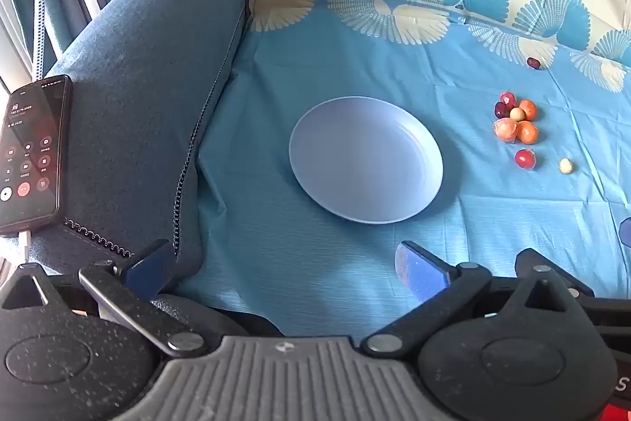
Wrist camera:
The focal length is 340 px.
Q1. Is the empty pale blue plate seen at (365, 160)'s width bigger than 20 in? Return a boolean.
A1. False

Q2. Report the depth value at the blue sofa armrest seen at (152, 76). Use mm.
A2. 340 mm

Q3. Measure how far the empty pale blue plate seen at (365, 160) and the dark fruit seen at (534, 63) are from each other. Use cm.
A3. 49.5 cm

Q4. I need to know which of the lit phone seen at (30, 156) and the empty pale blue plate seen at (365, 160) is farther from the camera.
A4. The empty pale blue plate

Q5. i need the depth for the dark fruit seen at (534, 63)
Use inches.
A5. 22.2 in

